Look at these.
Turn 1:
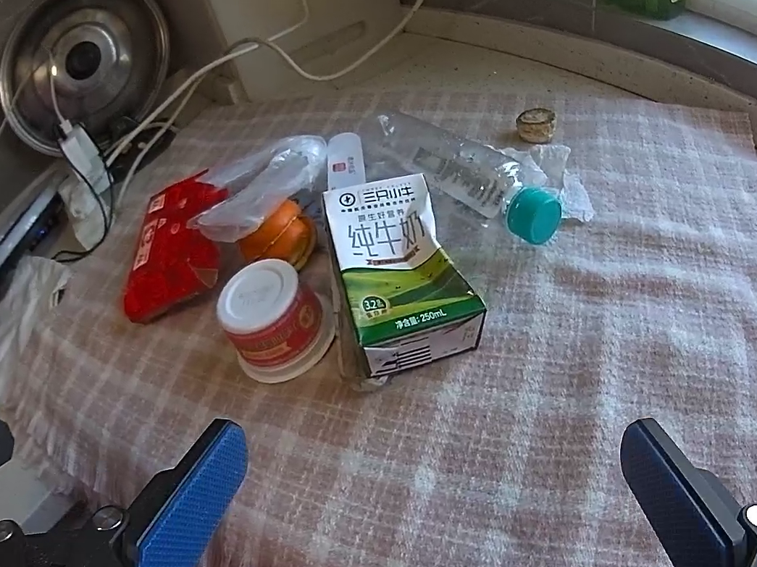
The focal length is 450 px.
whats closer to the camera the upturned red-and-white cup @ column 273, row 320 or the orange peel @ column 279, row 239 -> upturned red-and-white cup
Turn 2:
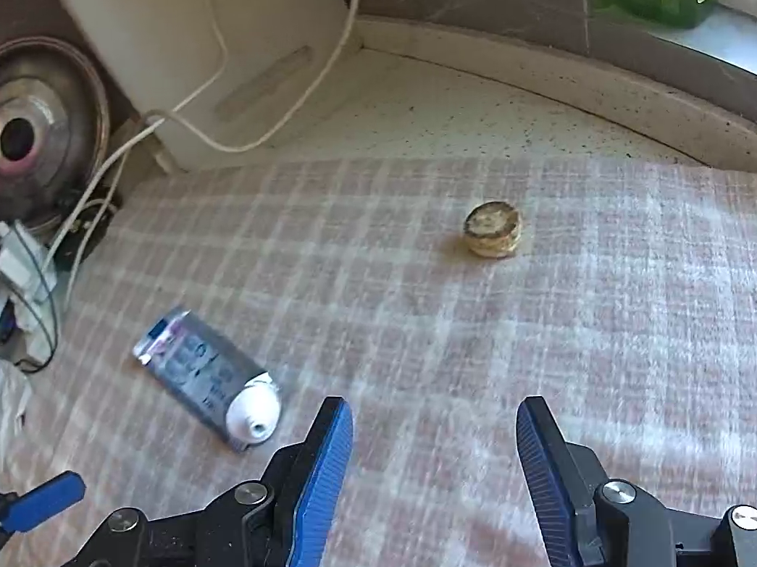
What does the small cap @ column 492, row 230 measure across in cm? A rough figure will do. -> 3
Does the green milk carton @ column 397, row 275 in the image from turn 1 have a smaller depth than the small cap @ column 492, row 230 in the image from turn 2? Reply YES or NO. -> YES
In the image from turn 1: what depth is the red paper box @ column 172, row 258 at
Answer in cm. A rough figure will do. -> 29
